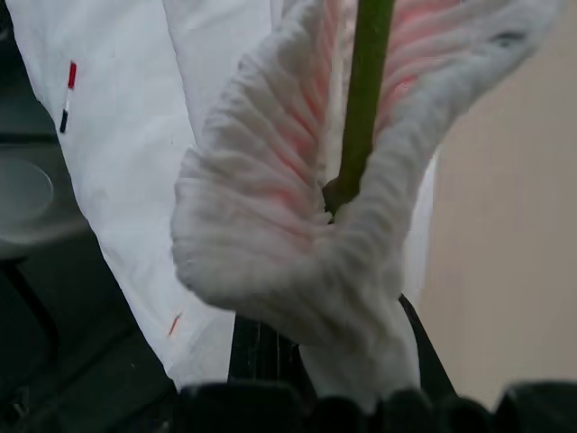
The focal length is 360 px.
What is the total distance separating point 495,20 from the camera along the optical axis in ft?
0.258

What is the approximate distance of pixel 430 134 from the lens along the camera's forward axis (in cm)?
7.8

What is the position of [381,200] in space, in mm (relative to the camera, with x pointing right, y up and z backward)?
(21, 3, -77)

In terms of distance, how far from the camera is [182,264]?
0.076m

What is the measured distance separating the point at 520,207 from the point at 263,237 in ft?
0.658

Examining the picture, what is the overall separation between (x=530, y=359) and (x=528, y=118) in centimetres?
14.7

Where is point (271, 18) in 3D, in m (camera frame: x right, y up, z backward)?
(-0.005, 0.085, -0.153)

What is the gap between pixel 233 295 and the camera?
7.1cm

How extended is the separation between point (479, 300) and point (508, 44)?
0.171 metres

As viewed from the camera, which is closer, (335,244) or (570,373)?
(335,244)

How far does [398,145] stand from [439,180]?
0.480ft

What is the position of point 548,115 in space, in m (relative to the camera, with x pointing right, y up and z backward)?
(0.164, 0.062, -0.217)

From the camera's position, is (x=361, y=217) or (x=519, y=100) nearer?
(x=361, y=217)

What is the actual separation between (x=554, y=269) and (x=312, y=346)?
8.46 inches

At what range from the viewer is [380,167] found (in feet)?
0.253

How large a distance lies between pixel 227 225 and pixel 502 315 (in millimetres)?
203

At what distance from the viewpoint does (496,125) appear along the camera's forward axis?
21.3 centimetres

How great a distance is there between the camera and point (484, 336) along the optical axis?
0.208m

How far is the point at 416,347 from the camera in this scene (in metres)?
0.074

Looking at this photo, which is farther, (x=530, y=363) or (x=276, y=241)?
(x=530, y=363)

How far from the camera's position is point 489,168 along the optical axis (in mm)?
211
